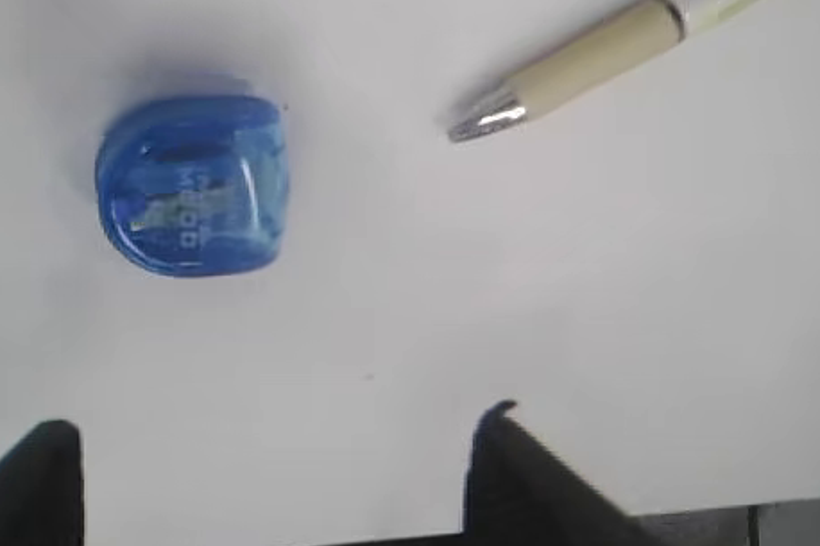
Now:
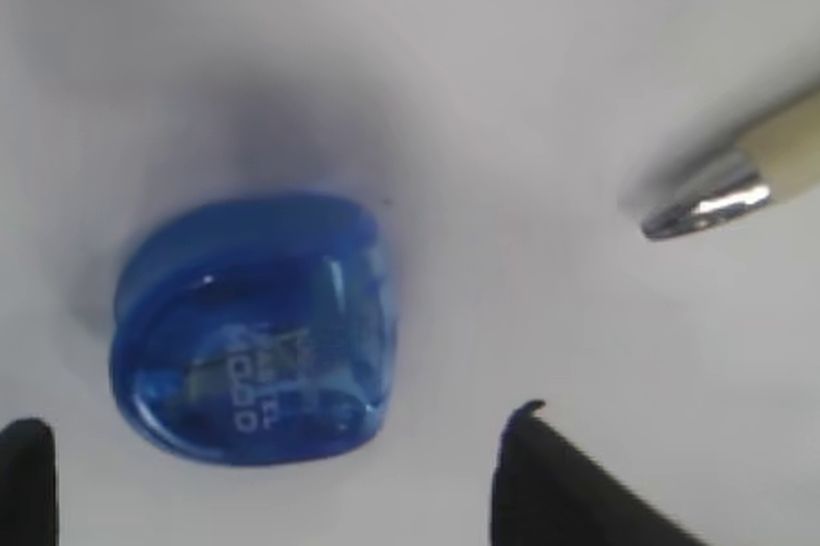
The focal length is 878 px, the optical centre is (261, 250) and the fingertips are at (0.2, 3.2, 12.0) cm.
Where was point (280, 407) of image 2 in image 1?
[211, 230]
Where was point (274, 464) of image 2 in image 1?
[205, 276]
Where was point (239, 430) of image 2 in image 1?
[183, 246]
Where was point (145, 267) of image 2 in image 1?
[123, 130]
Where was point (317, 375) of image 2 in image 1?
[236, 211]
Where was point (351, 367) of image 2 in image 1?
[257, 210]
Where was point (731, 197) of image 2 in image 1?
[502, 114]
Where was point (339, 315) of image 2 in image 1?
[251, 171]
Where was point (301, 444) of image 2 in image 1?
[224, 262]
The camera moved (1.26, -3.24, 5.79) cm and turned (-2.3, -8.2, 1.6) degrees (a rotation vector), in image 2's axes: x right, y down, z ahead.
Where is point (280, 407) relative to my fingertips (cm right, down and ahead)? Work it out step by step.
Same point in image 1: (211, 230)
Lens distortion: small
Without the rotation = (211, 230) rotated by (2.3, 8.2, -1.6) degrees = (336, 194)
Parallax in y = 194 - 407 = -213 px
Pixels from centre = 194 - 250 = -56 px
Depth = (focal length * move down - pixels from centre * move ahead) / parallax = (878 * (-3.24) - (-56) * 5.79) / (-213) = (-2844.72 - (-324.24)) / (-213) = -2520.48 / (-213) = 11.8 cm
Right of the camera = (x - centre x) * depth / focal length = (280 - 261) * 11.8 / 878 = 0.3 cm
Down from the camera = (y - centre y) * depth / focal length = (407 - 250) * 11.8 / 878 = 2.1 cm
Offset = (right, down, depth) - fingertips = (0.3, 2.1, 11.8) - (0.2, 3.2, 12.0) = (0.1, -1.1, -0.2) cm
Between the fingers? maybe
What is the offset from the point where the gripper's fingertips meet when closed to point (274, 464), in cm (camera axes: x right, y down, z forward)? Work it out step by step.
Same point in image 1: (205, 276)
Lens distortion: small
Without the rotation = (205, 276) rotated by (2.3, 8.2, -1.6) degrees = (331, 240)
Parallax in y = 240 - 464 = -224 px
Pixels from centre = 240 - 250 = -10 px
Depth = (focal length * move down - pixels from centre * move ahead) / parallax = (878 * (-3.24) - (-10) * 5.79) / (-224) = (-2844.72 - (-57.9)) / (-224) = -2786.82 / (-224) = 12.4 cm
Right of the camera = (x - centre x) * depth / focal length = (274 - 261) * 12.4 / 878 = 0.2 cm
Down from the camera = (y - centre y) * depth / focal length = (464 - 250) * 12.4 / 878 = 3.0 cm
Offset = (right, down, depth) - fingertips = (0.2, 3.0, 12.4) - (0.2, 3.2, 12.0) = (0.0, -0.2, 0.4) cm
Between the fingers? yes
